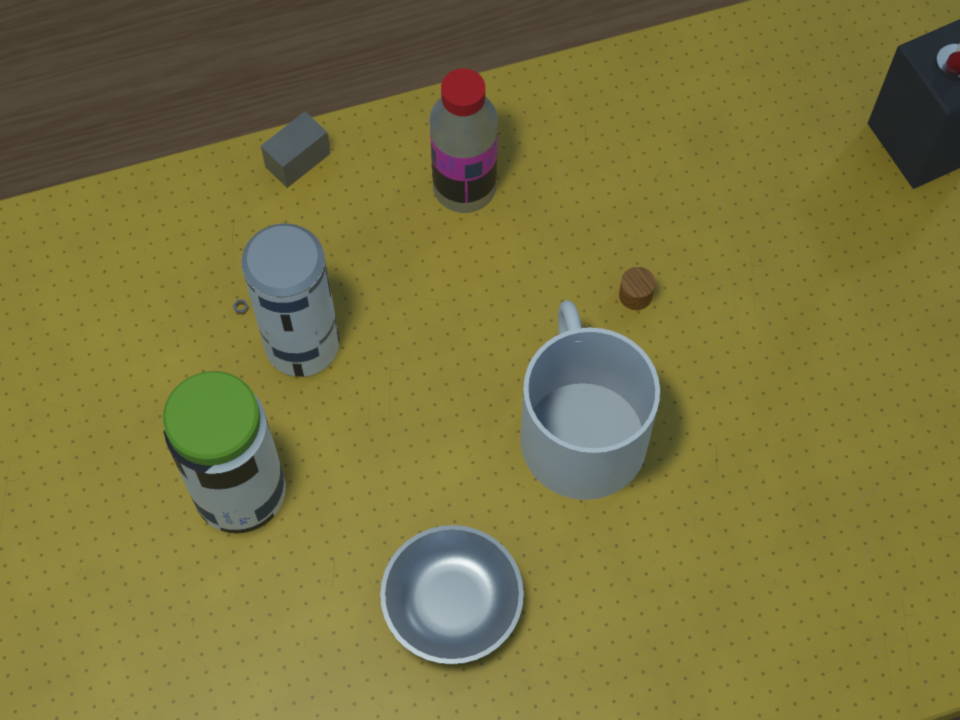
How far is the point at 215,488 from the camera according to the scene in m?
1.033

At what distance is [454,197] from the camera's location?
1.203 m

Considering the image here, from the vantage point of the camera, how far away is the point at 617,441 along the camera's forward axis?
1.142m

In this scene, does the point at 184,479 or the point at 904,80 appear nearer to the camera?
the point at 184,479

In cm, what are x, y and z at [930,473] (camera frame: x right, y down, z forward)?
(31.0, 7.8, 113.7)

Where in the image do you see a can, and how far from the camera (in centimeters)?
[291,298], 105.2 centimeters

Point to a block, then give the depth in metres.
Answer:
[296, 149], 1.209 metres

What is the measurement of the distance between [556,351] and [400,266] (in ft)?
0.538

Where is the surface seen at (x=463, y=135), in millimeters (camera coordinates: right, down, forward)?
(-11, -154, 1133)

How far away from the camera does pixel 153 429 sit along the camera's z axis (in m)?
1.150

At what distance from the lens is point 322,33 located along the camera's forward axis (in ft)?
7.611

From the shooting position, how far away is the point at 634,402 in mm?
1142

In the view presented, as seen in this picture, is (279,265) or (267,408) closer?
(279,265)

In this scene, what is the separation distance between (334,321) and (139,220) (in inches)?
7.45

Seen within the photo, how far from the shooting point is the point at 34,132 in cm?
225.2

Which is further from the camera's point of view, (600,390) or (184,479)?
(600,390)

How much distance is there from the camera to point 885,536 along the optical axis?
111.8cm

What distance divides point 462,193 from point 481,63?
1.142m

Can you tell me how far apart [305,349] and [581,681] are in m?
0.288
